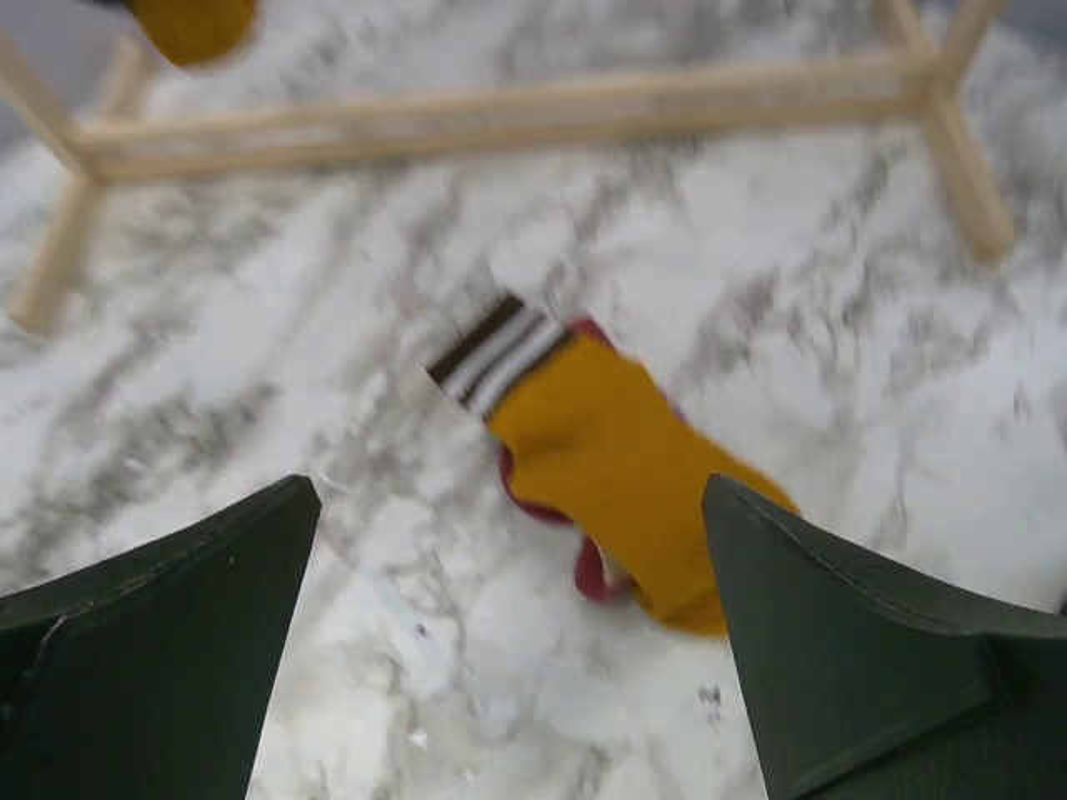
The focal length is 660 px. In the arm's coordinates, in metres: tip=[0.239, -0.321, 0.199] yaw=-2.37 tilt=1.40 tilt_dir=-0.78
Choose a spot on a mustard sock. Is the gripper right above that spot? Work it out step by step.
Mustard sock: at (602, 449)
Where the gripper would land: (551, 644)
Gap right in the image ≈ 0.026 m
Gap up in the image ≈ 0.079 m
Image right, in the arm's axes = (cos(yaw), sin(yaw)) = (cos(-2.37), sin(-2.37)) = (-0.717, -0.697)
Image up, in the arm's axes = (-sin(yaw), cos(yaw)) = (0.697, -0.717)
Move = gap right × image right + gap up × image up = 0.026 × (-0.717, -0.697) + 0.079 × (0.697, -0.717) = (0.036, -0.075) m
Target = tip + move = (0.239, -0.321) + (0.036, -0.075) = (0.275, -0.396) m
Distance to move = √(0.036² + (-0.075)²) = 0.083 m
Lined up (within 0.02 m)? 0.083 ≥ 0.02, so no
